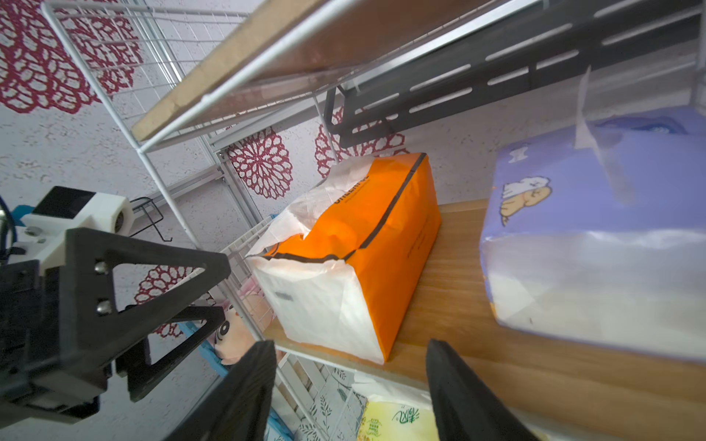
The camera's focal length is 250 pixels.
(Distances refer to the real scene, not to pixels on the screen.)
What is the Euclidean distance between point (215, 341) and point (494, 116)?
Answer:
56.9 centimetres.
What is the Euclidean distance between point (589, 172) and point (399, 103)?
Answer:
25.3 centimetres.
What is the Euclidean distance between point (635, 425) and point (217, 413)?
Answer:
15.2 centimetres.
Find the distance between point (635, 425) and the camera.
Answer:
9.7 centimetres.
What's the distance from my viewpoint to point (215, 341)?
Answer:
43.0 centimetres.
At what distance from the camera does point (512, 206) appear?
Answer:
12.4 centimetres.
Which is further off, point (217, 413) or point (399, 103)?
Answer:
Point (399, 103).
distance camera point (589, 172)
Answer:
11.4 centimetres.
